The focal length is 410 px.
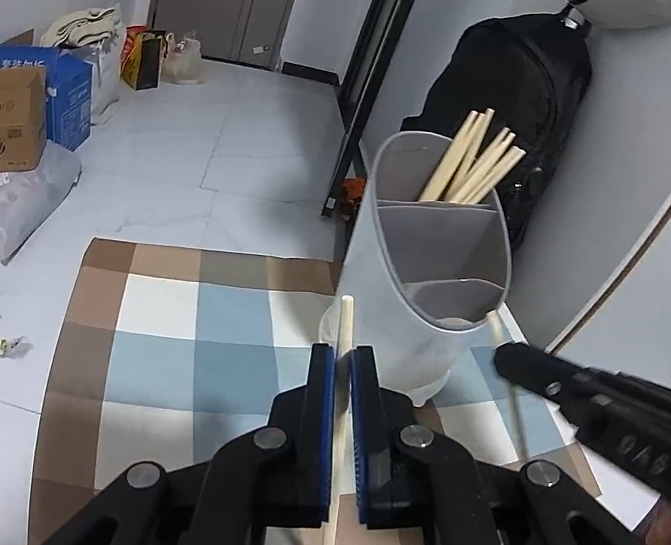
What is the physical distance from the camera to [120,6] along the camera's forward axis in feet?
5.240

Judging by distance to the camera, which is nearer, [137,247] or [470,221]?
[470,221]

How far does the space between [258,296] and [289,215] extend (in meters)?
0.866

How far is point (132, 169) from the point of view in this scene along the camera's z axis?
3.709 feet

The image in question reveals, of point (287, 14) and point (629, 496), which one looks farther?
point (287, 14)

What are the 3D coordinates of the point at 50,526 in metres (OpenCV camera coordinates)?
(-0.165, 0.149, 0.157)

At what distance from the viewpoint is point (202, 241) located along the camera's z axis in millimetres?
1003

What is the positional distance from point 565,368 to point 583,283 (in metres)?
0.360

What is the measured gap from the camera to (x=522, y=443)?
0.308m

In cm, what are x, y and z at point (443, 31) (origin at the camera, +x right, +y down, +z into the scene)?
(29.7, -65.9, 94.4)

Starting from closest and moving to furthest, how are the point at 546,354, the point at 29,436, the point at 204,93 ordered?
1. the point at 546,354
2. the point at 29,436
3. the point at 204,93

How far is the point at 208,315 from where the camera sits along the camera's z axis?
1.049ft

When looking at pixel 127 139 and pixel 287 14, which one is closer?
pixel 127 139

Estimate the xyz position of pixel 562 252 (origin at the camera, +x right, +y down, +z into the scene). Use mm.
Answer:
(308, -26, 488)

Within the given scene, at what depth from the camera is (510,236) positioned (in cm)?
52.8

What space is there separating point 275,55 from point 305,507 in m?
2.555

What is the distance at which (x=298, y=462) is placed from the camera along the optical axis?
75 mm

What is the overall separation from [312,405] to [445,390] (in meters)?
0.274

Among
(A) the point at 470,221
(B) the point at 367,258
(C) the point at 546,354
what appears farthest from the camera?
(A) the point at 470,221

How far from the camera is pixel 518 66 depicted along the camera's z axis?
0.414 m

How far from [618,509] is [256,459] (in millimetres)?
402

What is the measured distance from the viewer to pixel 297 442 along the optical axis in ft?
0.263

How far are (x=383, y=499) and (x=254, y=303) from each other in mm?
290
